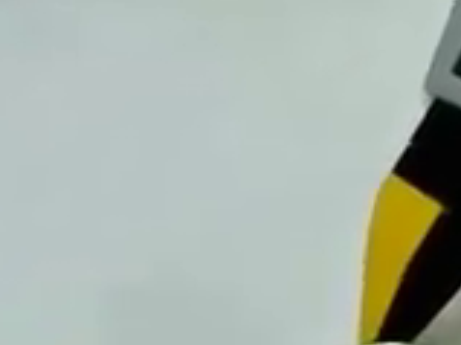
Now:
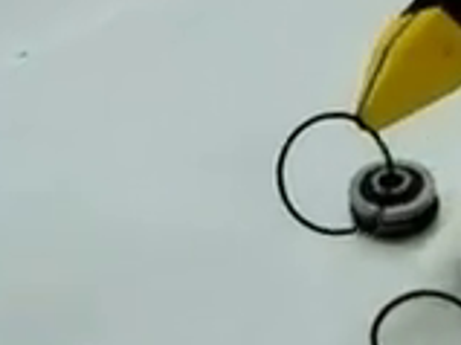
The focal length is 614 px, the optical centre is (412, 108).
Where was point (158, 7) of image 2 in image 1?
out of view
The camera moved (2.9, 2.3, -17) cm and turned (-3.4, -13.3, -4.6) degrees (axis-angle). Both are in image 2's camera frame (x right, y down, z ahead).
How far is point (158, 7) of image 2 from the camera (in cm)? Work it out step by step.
Same point in image 1: out of view, so can't triangulate
Depth ≈ 58.2 cm
